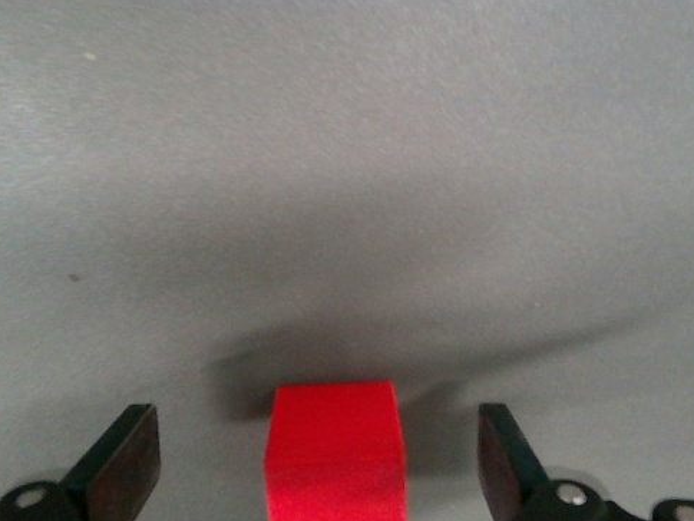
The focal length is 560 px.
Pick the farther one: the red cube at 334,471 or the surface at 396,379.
The surface at 396,379
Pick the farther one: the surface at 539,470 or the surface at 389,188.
The surface at 389,188
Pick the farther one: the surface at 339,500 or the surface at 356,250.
The surface at 356,250
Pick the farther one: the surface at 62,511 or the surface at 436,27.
The surface at 436,27
